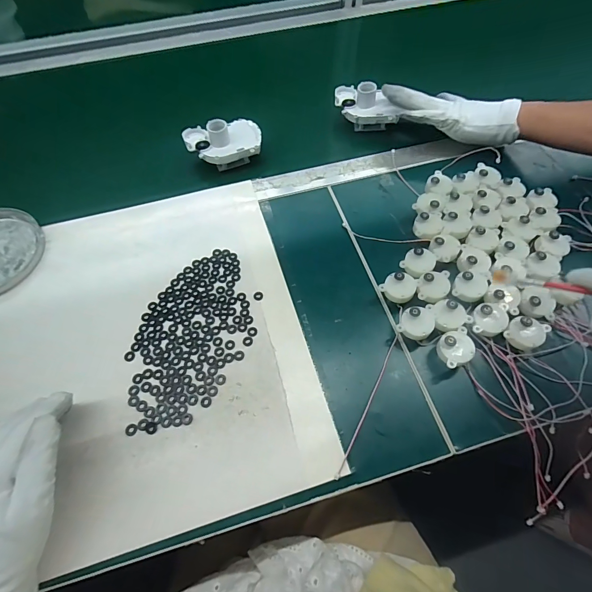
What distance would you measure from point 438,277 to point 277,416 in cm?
21.8

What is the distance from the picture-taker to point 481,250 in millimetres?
381

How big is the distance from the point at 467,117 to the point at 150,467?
54.9 centimetres

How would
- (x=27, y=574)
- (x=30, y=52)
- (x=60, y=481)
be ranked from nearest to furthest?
(x=27, y=574)
(x=60, y=481)
(x=30, y=52)

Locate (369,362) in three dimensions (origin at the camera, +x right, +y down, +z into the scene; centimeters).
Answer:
(7.5, 6.8, 35.1)

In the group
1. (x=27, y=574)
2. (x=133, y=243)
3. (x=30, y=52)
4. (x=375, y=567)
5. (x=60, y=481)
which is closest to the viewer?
(x=27, y=574)

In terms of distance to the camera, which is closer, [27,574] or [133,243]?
[27,574]

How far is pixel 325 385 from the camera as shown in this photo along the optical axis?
339mm

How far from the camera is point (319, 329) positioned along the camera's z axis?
369 mm

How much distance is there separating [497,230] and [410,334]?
16.9 cm

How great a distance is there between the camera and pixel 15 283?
1.317 feet

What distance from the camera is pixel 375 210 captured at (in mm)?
449

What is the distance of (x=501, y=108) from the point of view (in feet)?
1.48

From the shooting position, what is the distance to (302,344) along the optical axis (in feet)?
1.18

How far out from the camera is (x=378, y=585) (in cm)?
31.4

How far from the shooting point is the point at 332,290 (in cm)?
39.5

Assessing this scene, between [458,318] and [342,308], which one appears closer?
[458,318]

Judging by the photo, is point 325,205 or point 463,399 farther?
point 325,205

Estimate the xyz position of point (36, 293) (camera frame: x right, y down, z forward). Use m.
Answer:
(-0.295, -0.003, 0.390)

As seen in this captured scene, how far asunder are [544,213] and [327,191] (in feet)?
0.85

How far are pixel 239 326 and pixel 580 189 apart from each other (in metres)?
0.47

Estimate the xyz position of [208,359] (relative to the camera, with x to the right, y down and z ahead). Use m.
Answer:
(-0.090, 0.066, 0.353)

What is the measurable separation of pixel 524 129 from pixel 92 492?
0.62 metres
